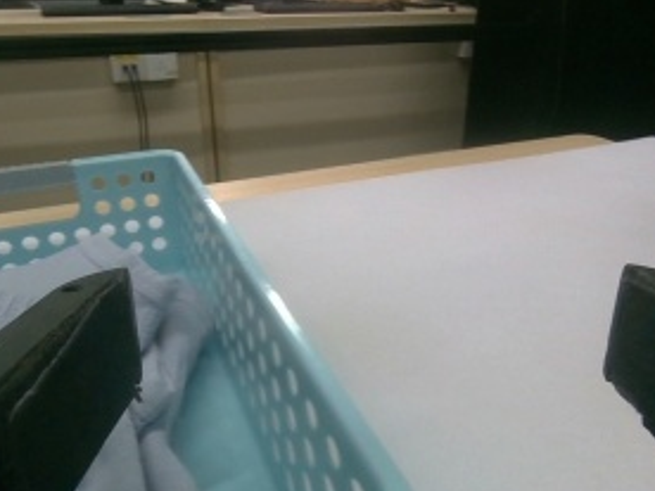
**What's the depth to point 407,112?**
180 centimetres

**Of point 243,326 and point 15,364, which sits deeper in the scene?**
Point 243,326

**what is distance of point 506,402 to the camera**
26 centimetres

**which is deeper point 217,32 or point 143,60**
Point 143,60

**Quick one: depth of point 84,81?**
129 centimetres

